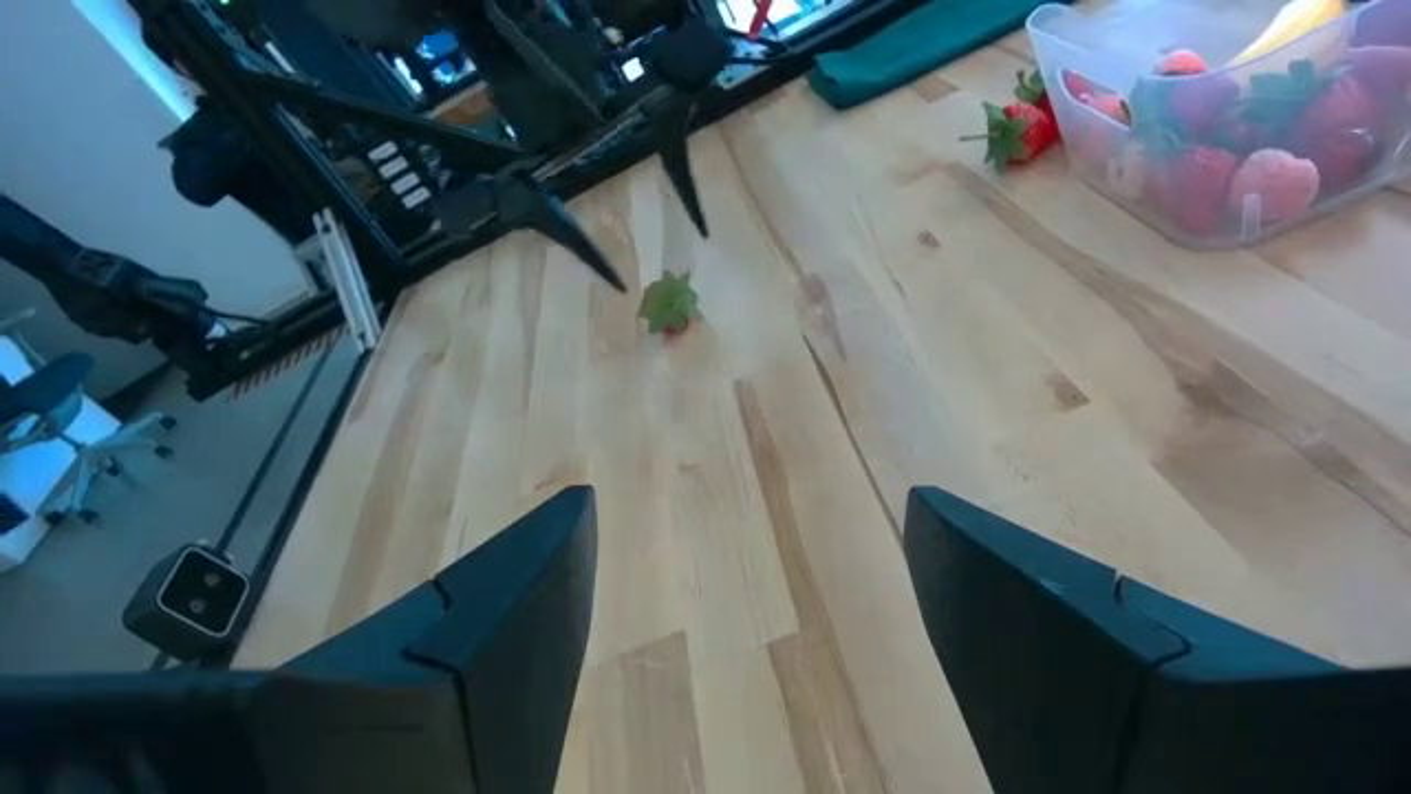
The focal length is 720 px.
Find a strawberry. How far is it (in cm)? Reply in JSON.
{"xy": [1021, 131], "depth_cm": 39.2}
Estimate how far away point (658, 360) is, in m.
0.427
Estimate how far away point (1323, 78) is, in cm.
24.1
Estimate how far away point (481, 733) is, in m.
0.061
